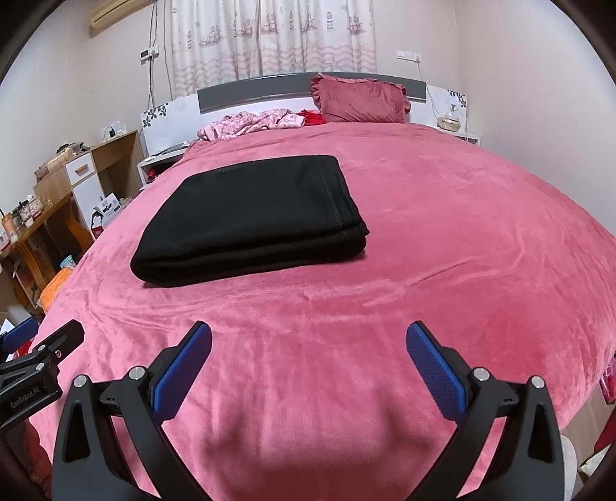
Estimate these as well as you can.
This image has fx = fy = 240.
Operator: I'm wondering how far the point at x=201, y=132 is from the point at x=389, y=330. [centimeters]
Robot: They're about 160.7 cm apart.
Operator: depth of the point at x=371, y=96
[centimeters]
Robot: It's 140.8 cm away.
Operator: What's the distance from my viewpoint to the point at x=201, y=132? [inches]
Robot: About 50.7 in.
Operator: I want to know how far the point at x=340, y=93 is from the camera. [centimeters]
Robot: The depth is 139.7 cm.
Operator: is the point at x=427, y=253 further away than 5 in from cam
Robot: Yes
